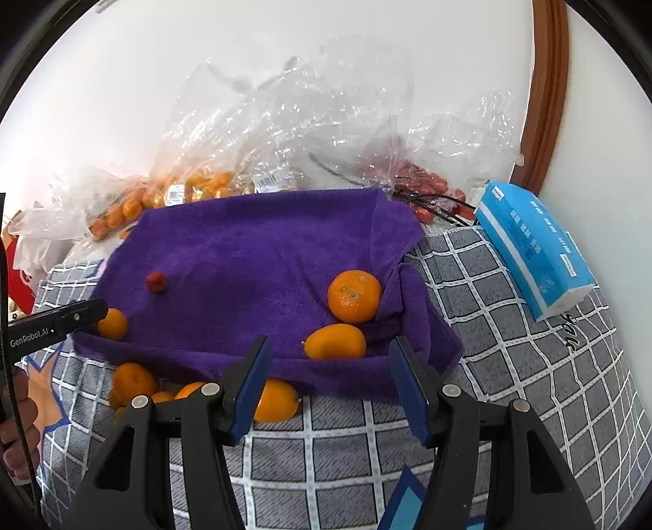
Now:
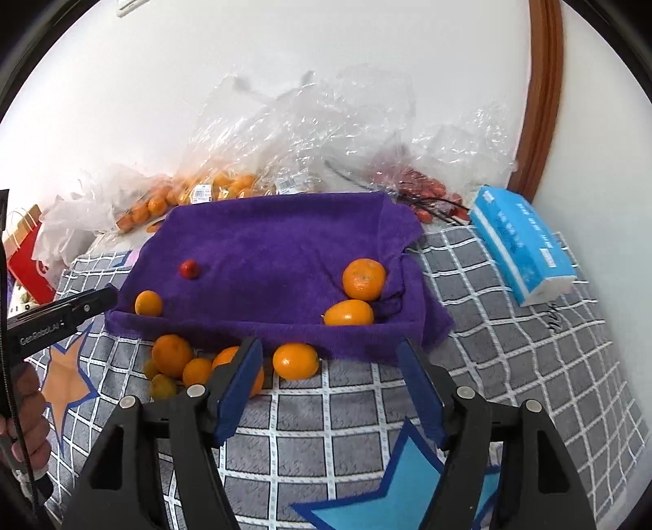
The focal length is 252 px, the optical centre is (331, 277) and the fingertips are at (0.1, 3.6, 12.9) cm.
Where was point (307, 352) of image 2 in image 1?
[284, 390]
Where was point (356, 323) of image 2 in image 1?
[344, 355]
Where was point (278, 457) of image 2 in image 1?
[255, 507]
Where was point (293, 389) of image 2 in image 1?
[269, 431]
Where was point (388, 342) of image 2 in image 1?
[386, 375]
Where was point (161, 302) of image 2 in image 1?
[126, 322]
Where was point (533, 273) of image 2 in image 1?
[553, 283]
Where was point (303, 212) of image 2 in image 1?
[284, 213]
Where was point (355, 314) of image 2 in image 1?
[343, 342]
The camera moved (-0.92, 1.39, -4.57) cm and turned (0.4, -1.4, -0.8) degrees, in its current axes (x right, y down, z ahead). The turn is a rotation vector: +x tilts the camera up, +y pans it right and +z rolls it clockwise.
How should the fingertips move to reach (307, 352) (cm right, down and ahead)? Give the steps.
Match in image 1: (284, 390)
Lens distortion: too large to triangulate
Estimated depth ~ 19.0 cm
Right of the camera ~ -1.9 cm
Down from the camera ~ 5.9 cm
From the fingertips = (right, down, depth) - fingertips = (-1.9, 5.9, 19.0) - (0.1, 3.6, 12.9) = (-2.0, 2.3, 6.1) cm
If I closed now, would that point be between the fingertips? no
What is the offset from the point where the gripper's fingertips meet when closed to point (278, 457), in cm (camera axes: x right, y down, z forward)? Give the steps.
Match in image 1: (255, 507)
Lens distortion: too large to triangulate
Estimated depth ~ 15.2 cm
Right of the camera ~ -4.0 cm
Down from the camera ~ 13.6 cm
From the fingertips = (right, down, depth) - fingertips = (-4.0, 13.6, 15.2) - (0.1, 3.6, 12.9) = (-4.1, 10.0, 2.3) cm
If I closed now, would that point be between the fingertips? no
